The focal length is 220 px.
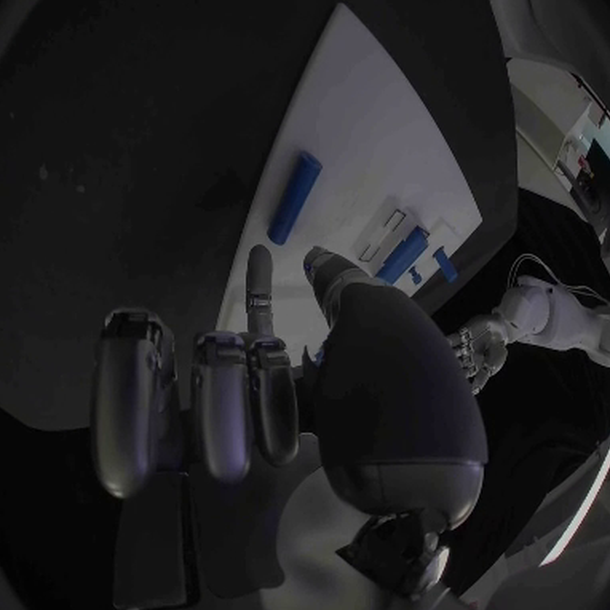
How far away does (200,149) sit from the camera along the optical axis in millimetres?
100

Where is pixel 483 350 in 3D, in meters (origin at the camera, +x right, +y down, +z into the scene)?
(0.372, 0.074, 0.357)

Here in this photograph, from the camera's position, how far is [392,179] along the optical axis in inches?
6.26

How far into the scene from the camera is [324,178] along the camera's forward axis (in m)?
0.144

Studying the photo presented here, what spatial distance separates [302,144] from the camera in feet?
0.398

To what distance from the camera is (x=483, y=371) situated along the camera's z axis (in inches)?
13.37

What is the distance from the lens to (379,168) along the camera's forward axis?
0.489 ft

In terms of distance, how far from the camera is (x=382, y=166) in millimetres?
148

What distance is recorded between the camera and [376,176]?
0.153 meters

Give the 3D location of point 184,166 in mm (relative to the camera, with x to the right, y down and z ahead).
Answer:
(-69, -65, 104)

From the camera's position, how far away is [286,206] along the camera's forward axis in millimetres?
142
